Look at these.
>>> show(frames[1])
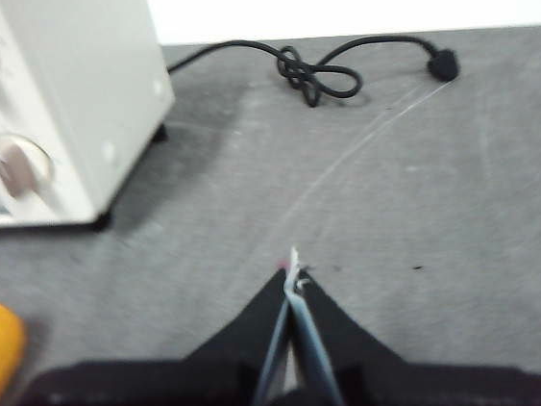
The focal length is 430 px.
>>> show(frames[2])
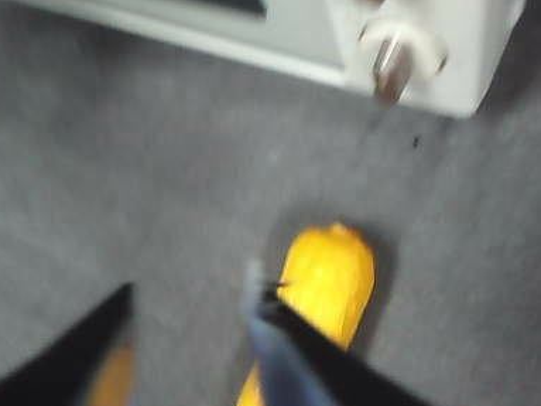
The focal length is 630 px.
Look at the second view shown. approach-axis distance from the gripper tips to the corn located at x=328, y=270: 14.6 centimetres
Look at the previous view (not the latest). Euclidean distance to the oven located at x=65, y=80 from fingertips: 22.6 centimetres
